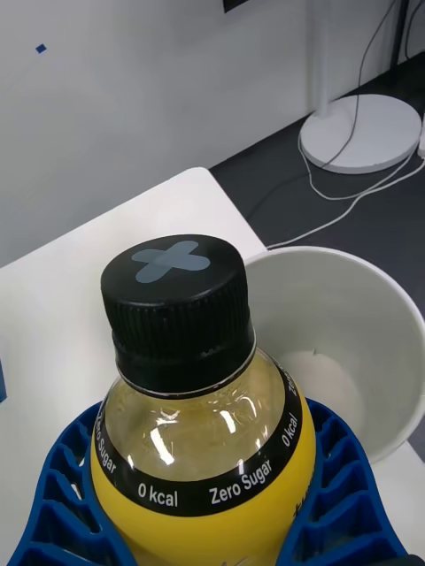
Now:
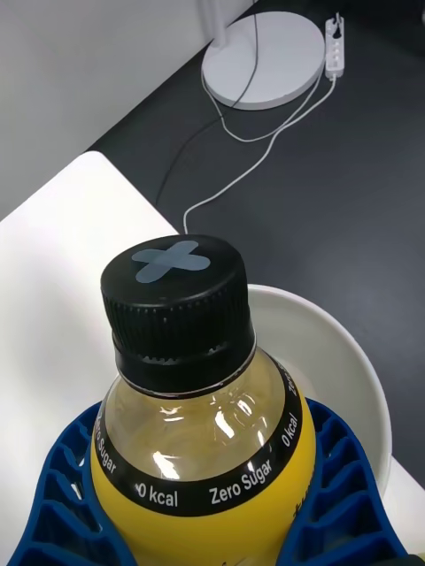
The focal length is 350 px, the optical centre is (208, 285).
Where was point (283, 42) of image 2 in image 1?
[381, 120]
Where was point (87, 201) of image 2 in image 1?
[187, 203]
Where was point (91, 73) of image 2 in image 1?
[204, 121]
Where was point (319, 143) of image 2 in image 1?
[400, 212]
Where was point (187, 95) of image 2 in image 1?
[282, 152]
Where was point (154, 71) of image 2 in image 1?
[257, 128]
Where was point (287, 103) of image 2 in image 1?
[375, 172]
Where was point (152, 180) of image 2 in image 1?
hidden
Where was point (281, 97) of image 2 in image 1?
[370, 166]
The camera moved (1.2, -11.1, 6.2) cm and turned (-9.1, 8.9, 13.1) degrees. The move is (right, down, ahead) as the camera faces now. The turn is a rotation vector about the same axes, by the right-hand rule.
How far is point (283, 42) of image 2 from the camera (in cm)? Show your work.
Same point in image 1: (381, 120)
Lens distortion: too large to triangulate
Estimated depth ≈ 161.0 cm
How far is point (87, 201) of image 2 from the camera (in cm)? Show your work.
Same point in image 1: (187, 203)
Lens distortion: small
Without the rotation = (187, 203) rotated by (9.1, -8.9, -13.1) degrees = (103, 153)
Shift in y = 153 − 201 = -48 px
Pixels from centre = 153 − 285 = -132 px
Depth = (focal length × move down − pixels from centre × move ahead) / shift = (350 × (-11.1) − (-132) × 6.2) / (-48) = (-3885 − (-818.4)) / (-48) = -3066.6 / (-48) = 63.9 cm
